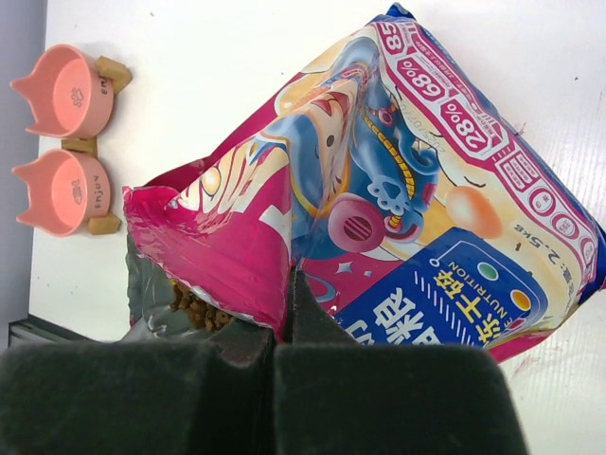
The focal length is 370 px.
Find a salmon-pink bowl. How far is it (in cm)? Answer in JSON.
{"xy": [68, 182], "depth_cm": 56.5}
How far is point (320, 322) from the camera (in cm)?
9.2
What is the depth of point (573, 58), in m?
0.339
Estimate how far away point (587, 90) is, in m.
0.336
